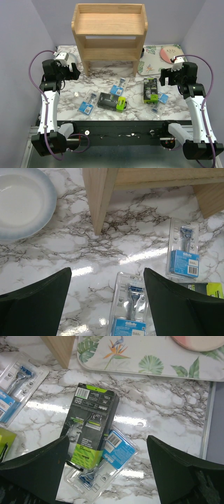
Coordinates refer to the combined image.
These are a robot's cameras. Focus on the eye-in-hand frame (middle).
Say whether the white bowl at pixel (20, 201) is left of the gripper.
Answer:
yes
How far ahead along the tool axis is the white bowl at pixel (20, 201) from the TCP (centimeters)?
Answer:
About 25.8 cm along the axis.
